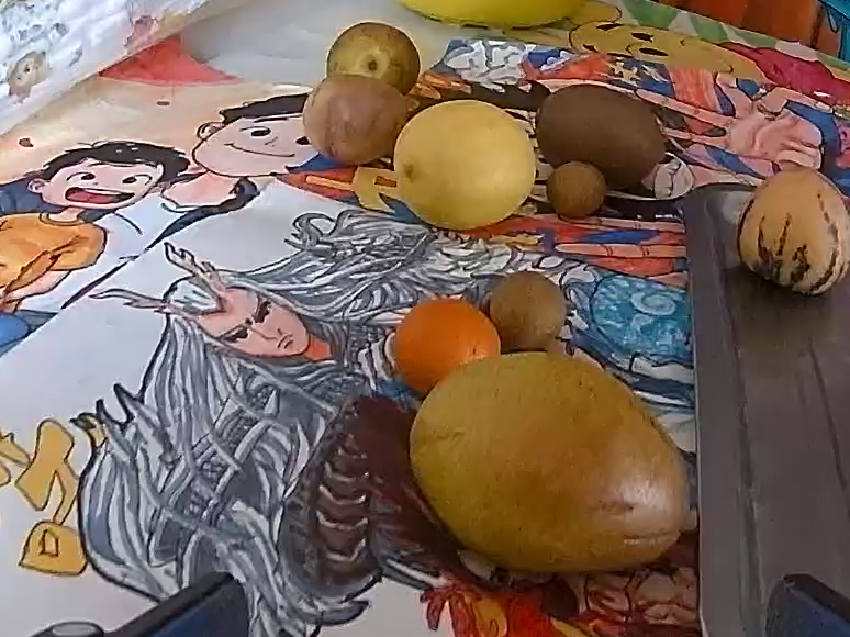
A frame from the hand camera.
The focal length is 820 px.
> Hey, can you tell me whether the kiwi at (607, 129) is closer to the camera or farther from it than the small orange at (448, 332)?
farther
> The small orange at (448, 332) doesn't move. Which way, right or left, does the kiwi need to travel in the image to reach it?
left
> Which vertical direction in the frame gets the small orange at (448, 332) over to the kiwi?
up
